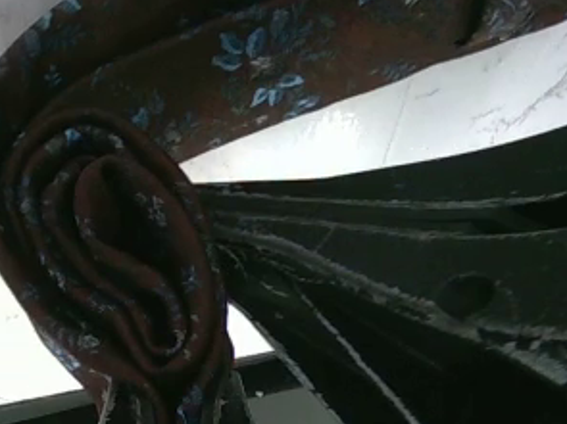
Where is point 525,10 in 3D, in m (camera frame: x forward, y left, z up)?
(0.197, -0.058, 0.049)

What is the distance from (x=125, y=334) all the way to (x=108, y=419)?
0.070ft

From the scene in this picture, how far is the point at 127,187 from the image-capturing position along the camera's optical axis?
13.4 centimetres

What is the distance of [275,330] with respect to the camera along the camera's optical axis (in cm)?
16.5

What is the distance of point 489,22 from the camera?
0.19 meters

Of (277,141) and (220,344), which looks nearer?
(220,344)

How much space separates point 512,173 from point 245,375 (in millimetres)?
194

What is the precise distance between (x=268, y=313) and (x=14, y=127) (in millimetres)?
67

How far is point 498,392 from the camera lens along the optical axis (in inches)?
5.37

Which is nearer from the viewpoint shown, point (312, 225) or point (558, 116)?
point (312, 225)

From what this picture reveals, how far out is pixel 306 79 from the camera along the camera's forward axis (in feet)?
0.62

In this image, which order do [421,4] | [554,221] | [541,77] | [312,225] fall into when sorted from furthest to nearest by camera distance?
[541,77]
[421,4]
[312,225]
[554,221]

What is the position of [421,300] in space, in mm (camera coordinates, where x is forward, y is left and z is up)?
(117, -21, -14)

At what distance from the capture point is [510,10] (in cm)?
19.2

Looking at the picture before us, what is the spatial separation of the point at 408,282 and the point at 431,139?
0.13m

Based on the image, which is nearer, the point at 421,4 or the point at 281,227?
the point at 281,227

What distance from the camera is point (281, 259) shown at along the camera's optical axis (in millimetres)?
144

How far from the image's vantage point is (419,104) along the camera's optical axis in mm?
230

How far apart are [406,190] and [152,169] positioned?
4.5 centimetres

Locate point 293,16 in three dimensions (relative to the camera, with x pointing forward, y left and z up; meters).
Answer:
(0.175, -0.002, 0.043)

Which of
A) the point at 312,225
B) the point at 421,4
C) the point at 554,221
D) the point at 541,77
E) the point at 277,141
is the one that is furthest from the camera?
the point at 541,77

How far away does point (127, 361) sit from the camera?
0.12m

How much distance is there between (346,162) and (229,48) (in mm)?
72
